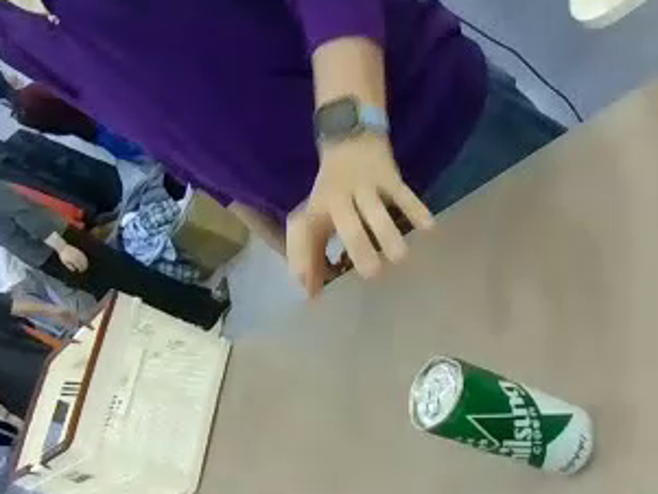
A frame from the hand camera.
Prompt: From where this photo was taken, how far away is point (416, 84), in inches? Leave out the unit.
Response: 37.3

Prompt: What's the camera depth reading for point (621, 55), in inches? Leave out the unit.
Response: 83.0

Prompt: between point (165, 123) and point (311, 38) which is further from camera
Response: point (165, 123)

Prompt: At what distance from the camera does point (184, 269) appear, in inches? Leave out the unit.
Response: 155.3

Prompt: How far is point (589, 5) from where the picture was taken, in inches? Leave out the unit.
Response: 30.7

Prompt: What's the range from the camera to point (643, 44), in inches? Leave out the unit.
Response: 81.3

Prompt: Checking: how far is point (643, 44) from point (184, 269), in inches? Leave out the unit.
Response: 101.5

